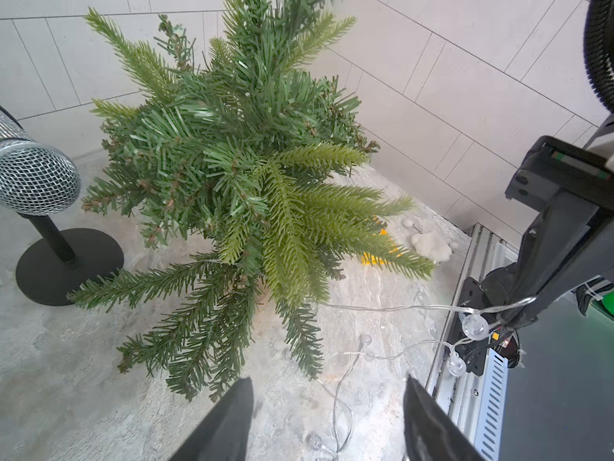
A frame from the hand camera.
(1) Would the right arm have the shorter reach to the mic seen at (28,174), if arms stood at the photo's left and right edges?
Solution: No.
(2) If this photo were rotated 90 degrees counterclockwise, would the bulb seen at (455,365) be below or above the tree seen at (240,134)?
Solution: Above.
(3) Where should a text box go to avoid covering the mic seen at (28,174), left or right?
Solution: Right.
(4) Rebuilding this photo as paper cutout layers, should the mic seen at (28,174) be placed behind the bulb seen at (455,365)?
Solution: No.
